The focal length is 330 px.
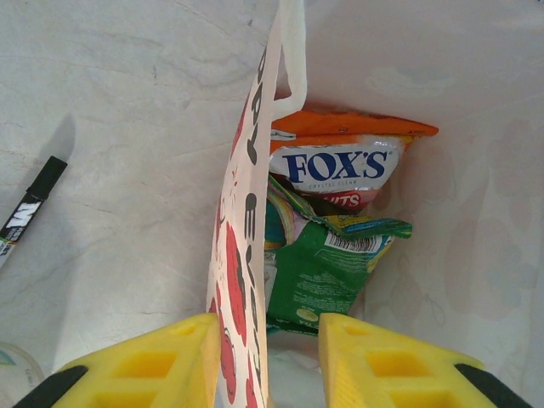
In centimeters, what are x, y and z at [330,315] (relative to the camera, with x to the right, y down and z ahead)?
(1.6, 2.9, 8.6)

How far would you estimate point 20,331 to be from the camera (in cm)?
29.1

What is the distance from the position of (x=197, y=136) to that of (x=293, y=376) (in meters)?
0.265

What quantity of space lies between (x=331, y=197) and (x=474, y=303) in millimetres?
107

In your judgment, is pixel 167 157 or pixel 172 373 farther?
pixel 167 157

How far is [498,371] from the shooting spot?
16.4 centimetres

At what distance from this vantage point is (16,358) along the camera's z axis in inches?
11.07

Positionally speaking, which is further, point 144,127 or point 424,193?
point 144,127

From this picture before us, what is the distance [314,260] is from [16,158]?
27.6 cm

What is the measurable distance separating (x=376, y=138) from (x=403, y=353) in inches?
7.07

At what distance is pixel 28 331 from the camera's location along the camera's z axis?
0.960 feet

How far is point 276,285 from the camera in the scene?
244 millimetres

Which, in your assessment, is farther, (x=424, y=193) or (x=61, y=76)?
(x=61, y=76)

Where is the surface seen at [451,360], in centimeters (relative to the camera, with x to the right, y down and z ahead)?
(3.6, 3.0, 6.4)

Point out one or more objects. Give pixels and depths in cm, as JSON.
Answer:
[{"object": "black marker pen", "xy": [30, 208], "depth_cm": 28.5}]

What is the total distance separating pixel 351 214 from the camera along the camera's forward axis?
24.7 centimetres

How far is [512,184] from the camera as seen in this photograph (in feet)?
0.548

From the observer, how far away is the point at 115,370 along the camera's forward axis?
63 mm
